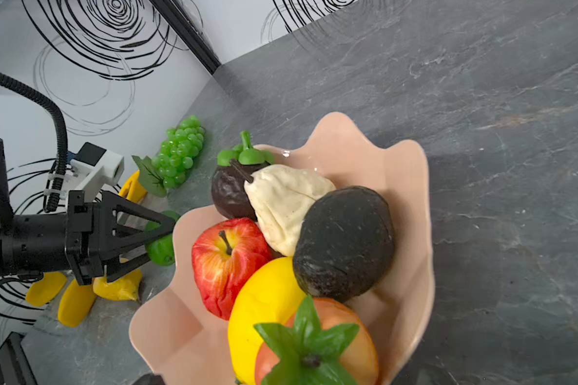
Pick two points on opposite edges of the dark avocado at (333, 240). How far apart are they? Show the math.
Physical span ≈ 5.5 cm
Opposite edges: (300, 232), (393, 255)
Apparent span = √((393 - 300)² + (255 - 232)²) = 96 px
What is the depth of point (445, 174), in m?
0.26
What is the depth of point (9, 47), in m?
0.62
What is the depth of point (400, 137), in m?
0.31
